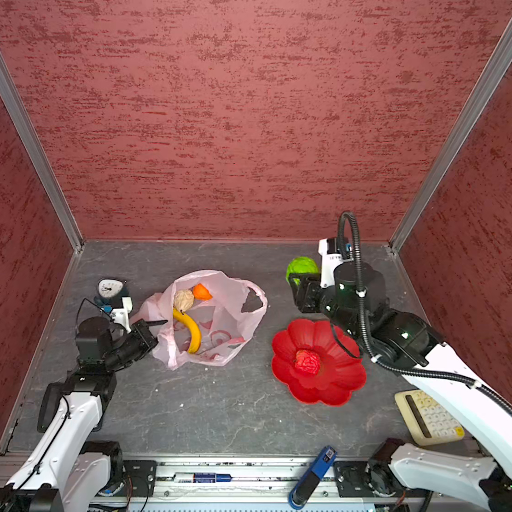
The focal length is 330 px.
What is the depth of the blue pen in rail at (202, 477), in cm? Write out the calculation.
Endpoints: (173, 477), (231, 477)
Real size ≈ 13.1 cm
Size in the image = 231 − 173 = 58 px
Distance = focal length × real size / size in the image = 330 × 13.1 / 58 = 74.5 cm
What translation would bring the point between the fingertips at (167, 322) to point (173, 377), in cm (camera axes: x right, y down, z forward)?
0.1, 16.4, 9.4
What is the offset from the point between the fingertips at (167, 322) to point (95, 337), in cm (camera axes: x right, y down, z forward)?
-10.1, -0.1, -19.9
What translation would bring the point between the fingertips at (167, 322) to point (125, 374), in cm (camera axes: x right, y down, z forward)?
-13.1, 15.5, 9.3
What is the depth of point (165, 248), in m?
1.222
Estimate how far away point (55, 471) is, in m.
0.445
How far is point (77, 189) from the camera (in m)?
1.101
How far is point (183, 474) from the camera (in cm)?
75.0
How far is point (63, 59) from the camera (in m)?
0.802
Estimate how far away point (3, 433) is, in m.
0.863
